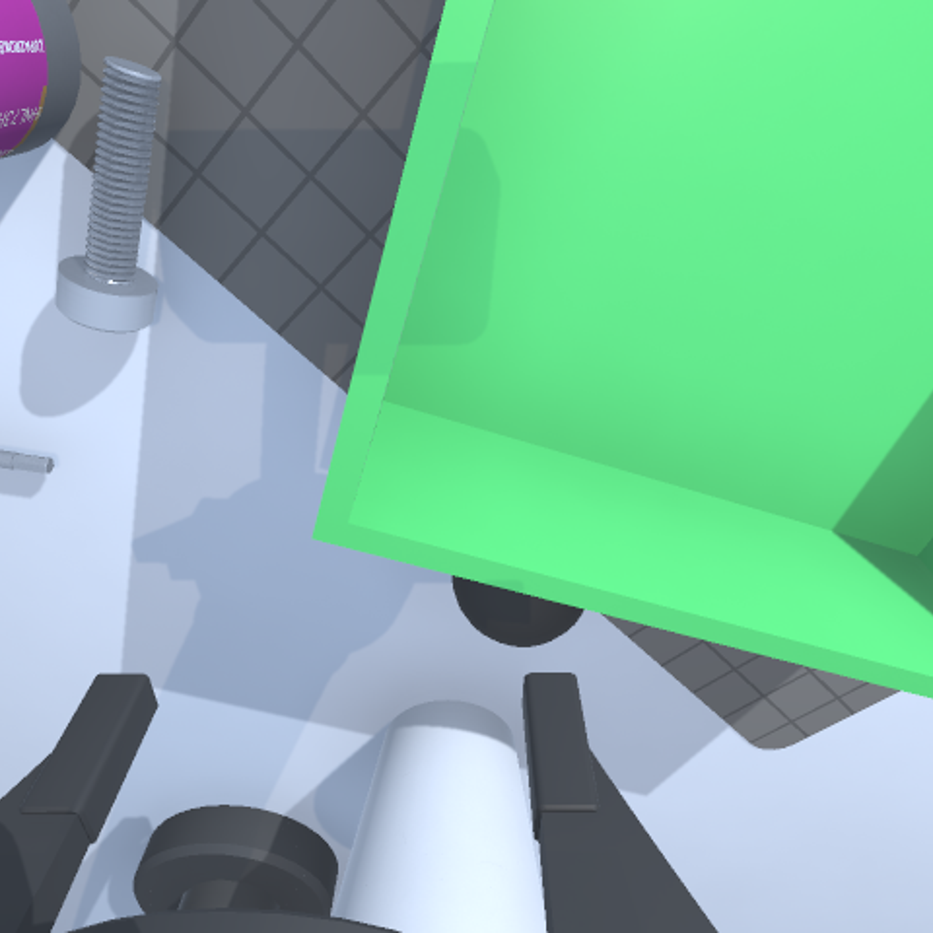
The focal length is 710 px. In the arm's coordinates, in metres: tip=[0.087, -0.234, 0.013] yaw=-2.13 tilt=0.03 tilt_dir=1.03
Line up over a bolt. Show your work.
Bolt: at (115, 210)
Spot straight below the gripper: (372, 547)
Gap right in the picture ≈ -0.063 m
Gap up in the picture ≈ 0.062 m
Picture right, in the arm's axes = (cos(yaw), sin(yaw)) = (cos(-2.13), sin(-2.13)) = (-0.531, -0.848)
Picture up, in the arm's axes = (-sin(yaw), cos(yaw)) = (0.848, -0.531)
Move = gap right * picture right + gap up * picture up = -0.063 * (-0.531, -0.848) + 0.062 * (0.848, -0.531) = (0.086, 0.021) m
Goal = tip + move = (0.087, -0.234) + (0.086, 0.021) = (0.173, -0.213) m
Distance to move = sqrt(0.086^2 + 0.021^2) = 0.089 m
Lined up before the move (within 0.02 m)? 0.089 >= 0.02, so no
